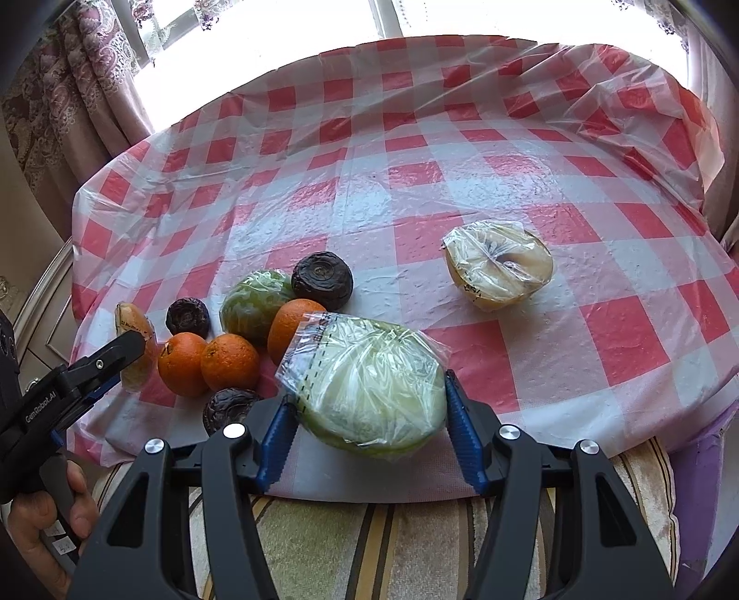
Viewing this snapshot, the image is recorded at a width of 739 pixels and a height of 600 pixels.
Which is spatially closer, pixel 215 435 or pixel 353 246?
pixel 215 435

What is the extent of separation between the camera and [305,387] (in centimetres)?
9.7

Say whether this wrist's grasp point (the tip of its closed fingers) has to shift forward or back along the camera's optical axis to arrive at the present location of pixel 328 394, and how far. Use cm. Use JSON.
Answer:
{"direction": "back", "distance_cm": 3.5}

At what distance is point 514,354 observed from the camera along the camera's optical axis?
0.14 meters

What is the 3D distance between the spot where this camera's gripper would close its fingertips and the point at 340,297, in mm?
65

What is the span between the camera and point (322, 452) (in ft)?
0.42

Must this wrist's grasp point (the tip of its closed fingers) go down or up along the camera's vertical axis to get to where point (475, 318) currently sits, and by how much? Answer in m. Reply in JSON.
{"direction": "up", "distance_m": 0.029}

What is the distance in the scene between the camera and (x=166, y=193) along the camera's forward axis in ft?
1.34

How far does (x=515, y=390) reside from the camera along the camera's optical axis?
0.414 ft

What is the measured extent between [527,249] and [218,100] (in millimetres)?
645

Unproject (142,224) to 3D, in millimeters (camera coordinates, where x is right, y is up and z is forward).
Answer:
(-421, 149, 379)

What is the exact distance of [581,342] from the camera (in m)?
0.13

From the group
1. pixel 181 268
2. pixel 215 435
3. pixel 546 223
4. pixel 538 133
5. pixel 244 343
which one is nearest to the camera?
pixel 215 435

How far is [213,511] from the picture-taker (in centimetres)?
4.3

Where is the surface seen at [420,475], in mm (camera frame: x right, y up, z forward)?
(22, -78, 112)

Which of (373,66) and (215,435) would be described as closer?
(215,435)

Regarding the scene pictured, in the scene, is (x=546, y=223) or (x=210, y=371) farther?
(x=546, y=223)

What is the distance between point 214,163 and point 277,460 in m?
0.54

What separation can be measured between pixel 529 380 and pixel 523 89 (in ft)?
1.67

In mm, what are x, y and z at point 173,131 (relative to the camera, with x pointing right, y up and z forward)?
(-445, 391, 430)

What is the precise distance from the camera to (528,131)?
32.3 cm

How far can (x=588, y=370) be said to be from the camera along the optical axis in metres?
0.12

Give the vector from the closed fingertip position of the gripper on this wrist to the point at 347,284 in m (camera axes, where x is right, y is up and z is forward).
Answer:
(-0.016, 0.050, 0.049)

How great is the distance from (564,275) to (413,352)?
0.420 feet

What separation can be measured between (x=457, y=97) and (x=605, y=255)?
40.4 centimetres

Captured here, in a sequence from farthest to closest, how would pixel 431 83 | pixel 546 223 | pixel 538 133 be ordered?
pixel 431 83
pixel 538 133
pixel 546 223

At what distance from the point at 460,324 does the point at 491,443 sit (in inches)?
3.69
